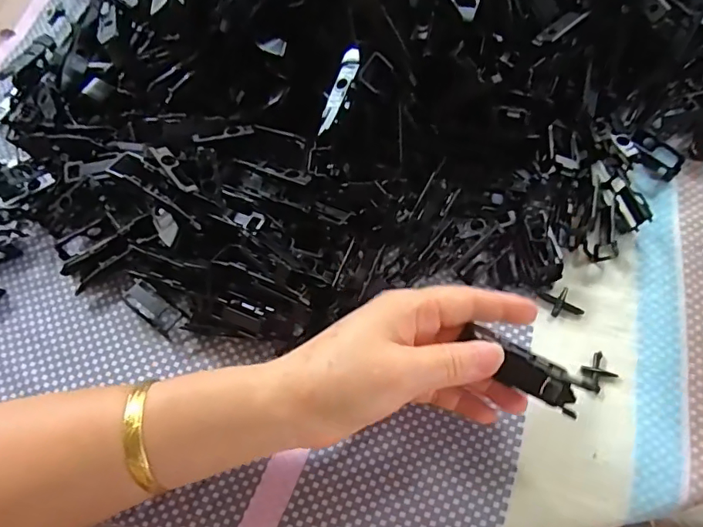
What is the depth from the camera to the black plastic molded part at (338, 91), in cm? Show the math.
Opposite edges: (355, 46), (322, 134)
Physical size across the line of sight ≈ 5.7 cm
Size in pixels = √((355 − 322)² + (134 − 46)²) = 94 px
Focal length ≈ 510 px
Depth = focal length × physical size / size in pixels = 510 × 5.7 / 94 = 30.9 cm
